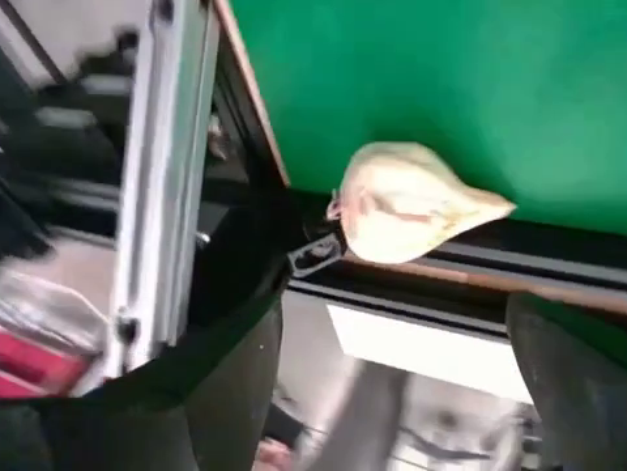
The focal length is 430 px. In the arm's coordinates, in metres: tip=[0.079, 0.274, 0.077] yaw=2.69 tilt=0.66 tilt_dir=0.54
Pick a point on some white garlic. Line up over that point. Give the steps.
White garlic: pixel (413, 203)
Where the gripper would land: (474, 133)
Error right in the picture ≈ -0.011 m
Error up in the picture ≈ -0.011 m
Picture right, in the arm's axes = (cos(yaw), sin(yaw)) = (cos(2.69), sin(2.69)) = (-0.900, 0.436)
Picture up, in the arm's axes = (-sin(yaw), cos(yaw)) = (-0.436, -0.900)
Move = error right · picture right + error up · picture up = -0.011 · (-0.900, 0.436) + (-0.011) · (-0.436, -0.900) = (0.015, 0.005) m
New position = tip + move = (0.079, 0.274) + (0.015, 0.005) = (0.094, 0.279) m
Length of the move = √(0.015² + 0.005²) = 0.016 m
Already lined up (within 0.02 m)? 0.016 < 0.02, so yes
